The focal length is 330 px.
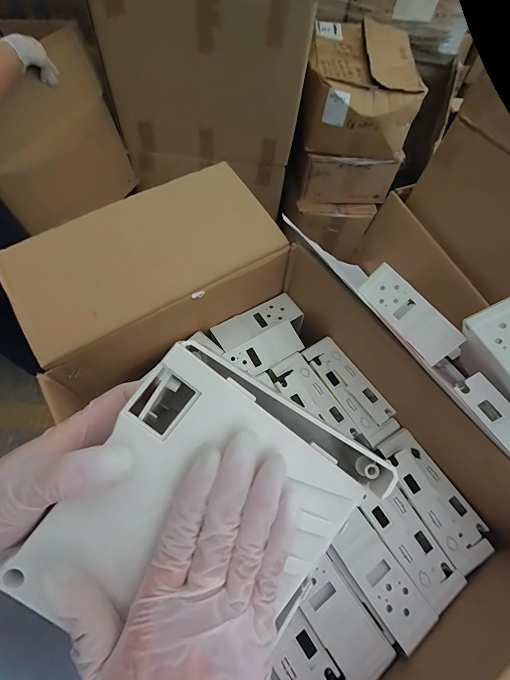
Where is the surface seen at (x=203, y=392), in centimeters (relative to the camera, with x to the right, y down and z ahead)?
(-2.7, 2.8, 17.3)

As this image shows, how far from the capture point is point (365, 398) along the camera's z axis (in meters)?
0.47

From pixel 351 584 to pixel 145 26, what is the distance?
1.27 m

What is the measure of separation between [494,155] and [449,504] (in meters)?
0.45

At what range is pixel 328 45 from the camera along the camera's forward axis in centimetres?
111.7

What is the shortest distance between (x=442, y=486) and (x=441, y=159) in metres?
0.45

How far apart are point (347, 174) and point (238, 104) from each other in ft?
1.50

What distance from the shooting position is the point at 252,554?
6.38 inches

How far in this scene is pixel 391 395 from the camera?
45.6 cm

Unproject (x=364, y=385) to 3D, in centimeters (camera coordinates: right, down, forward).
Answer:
(15.7, 6.5, 47.2)

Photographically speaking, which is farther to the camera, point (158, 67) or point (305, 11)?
point (158, 67)

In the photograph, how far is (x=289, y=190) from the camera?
1299 mm

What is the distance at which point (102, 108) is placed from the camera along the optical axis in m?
1.06

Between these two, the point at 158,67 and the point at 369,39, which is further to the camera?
the point at 369,39

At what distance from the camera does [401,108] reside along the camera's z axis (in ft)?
3.32

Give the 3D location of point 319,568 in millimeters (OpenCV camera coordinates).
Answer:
(72, 252, 366)

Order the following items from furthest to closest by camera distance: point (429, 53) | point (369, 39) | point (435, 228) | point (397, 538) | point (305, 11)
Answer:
point (429, 53) → point (369, 39) → point (305, 11) → point (435, 228) → point (397, 538)

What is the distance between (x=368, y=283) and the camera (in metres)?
0.46

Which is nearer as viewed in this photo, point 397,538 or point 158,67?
point 397,538

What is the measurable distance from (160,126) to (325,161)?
581 mm

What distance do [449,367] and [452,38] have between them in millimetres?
1358

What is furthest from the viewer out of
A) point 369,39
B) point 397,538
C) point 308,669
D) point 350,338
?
point 369,39

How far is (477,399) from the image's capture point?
0.36 m
